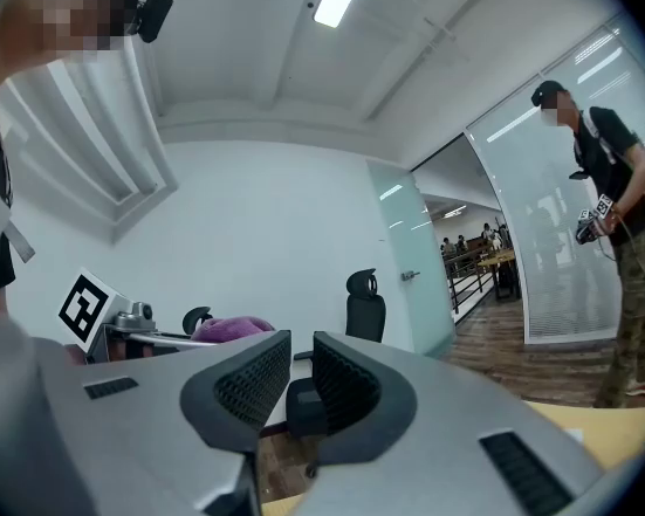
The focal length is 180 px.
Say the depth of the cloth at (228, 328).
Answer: 0.16 metres.
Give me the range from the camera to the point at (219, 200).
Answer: 1.17 metres.
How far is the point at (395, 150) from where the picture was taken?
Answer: 2.28 metres.
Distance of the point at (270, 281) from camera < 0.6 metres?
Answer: No.
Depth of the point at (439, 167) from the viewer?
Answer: 2.41 metres.
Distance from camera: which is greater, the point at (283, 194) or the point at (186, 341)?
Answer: The point at (283, 194).
